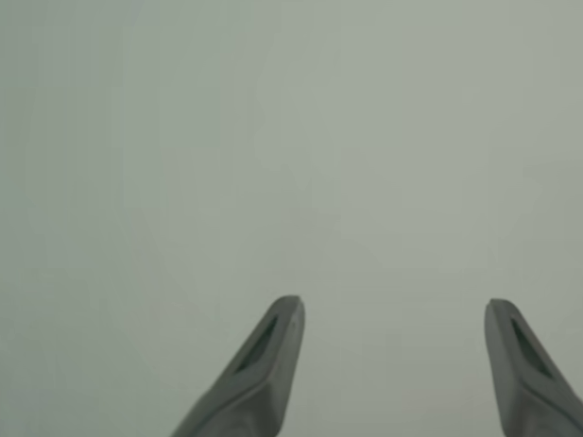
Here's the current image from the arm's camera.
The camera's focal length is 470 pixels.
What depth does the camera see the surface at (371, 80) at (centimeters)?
62 centimeters
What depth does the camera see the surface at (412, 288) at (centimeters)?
62 centimeters
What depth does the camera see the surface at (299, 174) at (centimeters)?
68 centimeters
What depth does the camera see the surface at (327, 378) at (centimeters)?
69 centimeters
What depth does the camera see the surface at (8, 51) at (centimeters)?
84 centimeters
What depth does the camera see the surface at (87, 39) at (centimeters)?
78 centimeters
